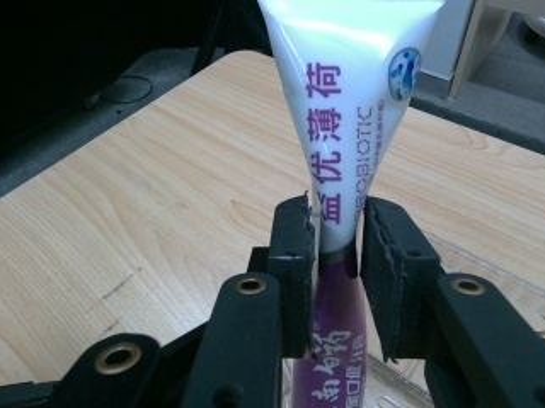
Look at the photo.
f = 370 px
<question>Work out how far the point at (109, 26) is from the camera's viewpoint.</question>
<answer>approximately 53.2 in</answer>
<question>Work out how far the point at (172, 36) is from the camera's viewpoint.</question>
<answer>approximately 61.0 in</answer>
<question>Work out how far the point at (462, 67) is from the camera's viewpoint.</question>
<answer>approximately 47.5 in</answer>
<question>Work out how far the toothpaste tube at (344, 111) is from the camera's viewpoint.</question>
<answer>approximately 2.9 in</answer>
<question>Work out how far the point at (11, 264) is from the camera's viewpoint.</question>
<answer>approximately 10.8 in</answer>
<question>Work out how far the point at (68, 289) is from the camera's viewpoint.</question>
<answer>approximately 10.0 in</answer>
